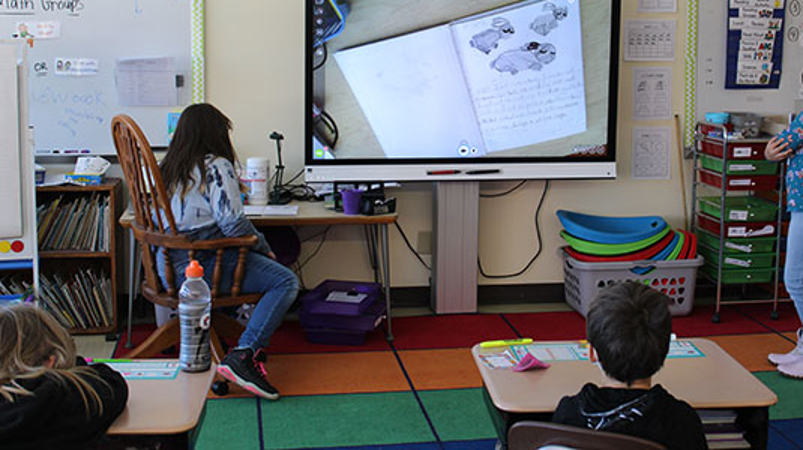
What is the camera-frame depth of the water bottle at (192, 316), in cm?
218.3
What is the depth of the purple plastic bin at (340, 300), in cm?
415.8
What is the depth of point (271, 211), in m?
3.986
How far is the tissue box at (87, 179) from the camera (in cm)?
402.3
